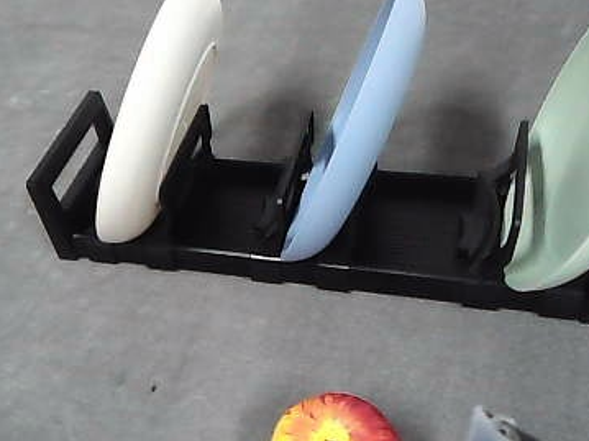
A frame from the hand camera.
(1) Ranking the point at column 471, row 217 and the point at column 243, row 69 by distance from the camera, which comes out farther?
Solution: the point at column 243, row 69
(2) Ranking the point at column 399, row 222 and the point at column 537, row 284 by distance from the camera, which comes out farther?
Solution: the point at column 399, row 222
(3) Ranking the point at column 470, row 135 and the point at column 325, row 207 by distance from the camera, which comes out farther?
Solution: the point at column 470, row 135
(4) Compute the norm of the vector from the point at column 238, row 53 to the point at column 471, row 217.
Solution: 12.8 inches
